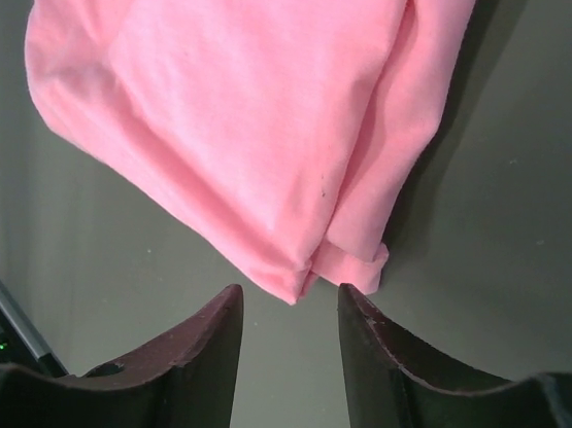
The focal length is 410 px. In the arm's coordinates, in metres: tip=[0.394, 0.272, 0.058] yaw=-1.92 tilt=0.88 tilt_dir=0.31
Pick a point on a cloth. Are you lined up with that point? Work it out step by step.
Cloth: at (271, 112)
Going straight down, the gripper lands at: (333, 271)
Error right in the image ≈ -0.021 m
Error up in the image ≈ 0.065 m
Image right, in the arm's axes = (cos(yaw), sin(yaw)) = (cos(-1.92), sin(-1.92)) = (-0.342, -0.940)
Image up, in the arm's axes = (-sin(yaw), cos(yaw)) = (0.940, -0.342)
Move = error right × image right + error up × image up = -0.021 × (-0.342, -0.940) + 0.065 × (0.940, -0.342) = (0.068, -0.002) m
New position = tip + move = (0.394, 0.272) + (0.068, -0.002) = (0.462, 0.270) m
Length of the move = √(0.068² + (-0.002)²) = 0.068 m
Lined up (within 0.02 m)? 0.068 ≥ 0.02, so no
